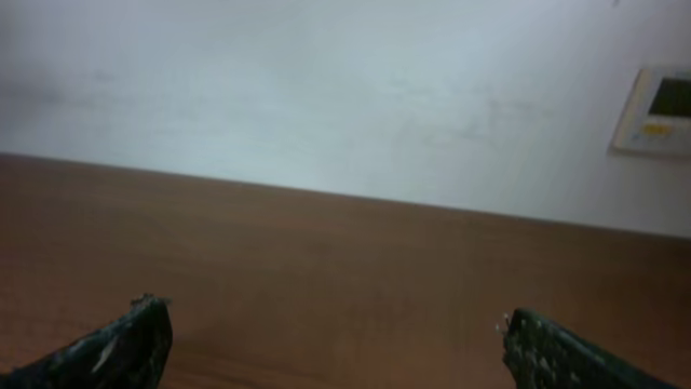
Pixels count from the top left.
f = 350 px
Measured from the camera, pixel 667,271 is 19 in away.
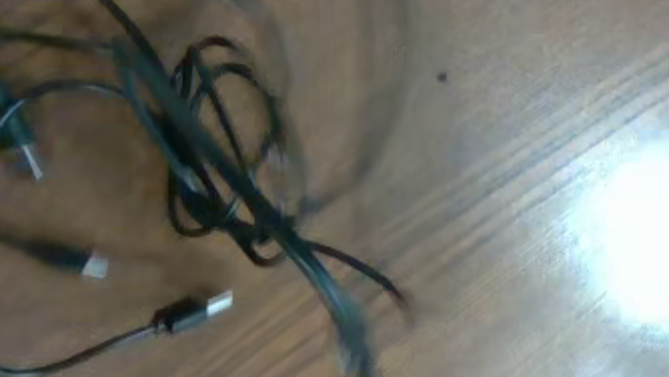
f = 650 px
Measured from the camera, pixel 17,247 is 11 in away.
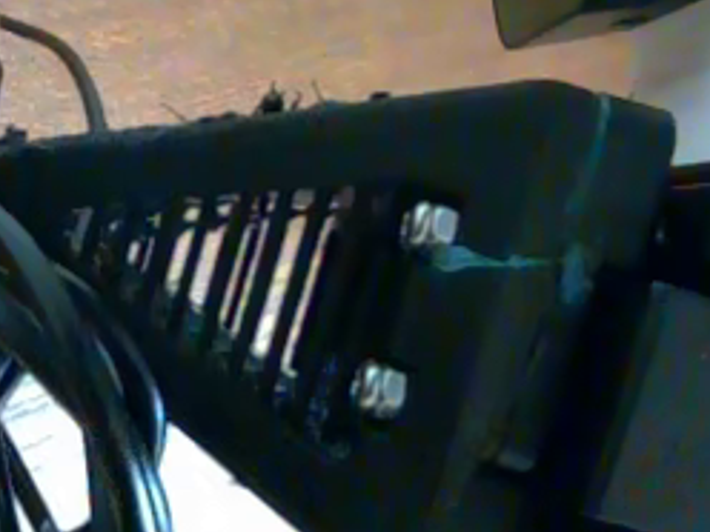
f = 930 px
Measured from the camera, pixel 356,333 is 5 in away.
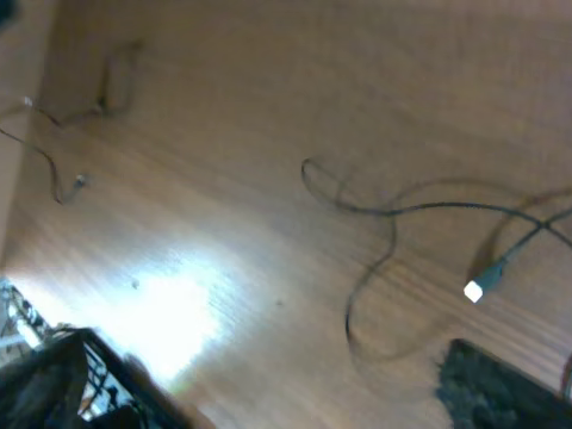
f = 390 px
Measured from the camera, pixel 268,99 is 19 in away.
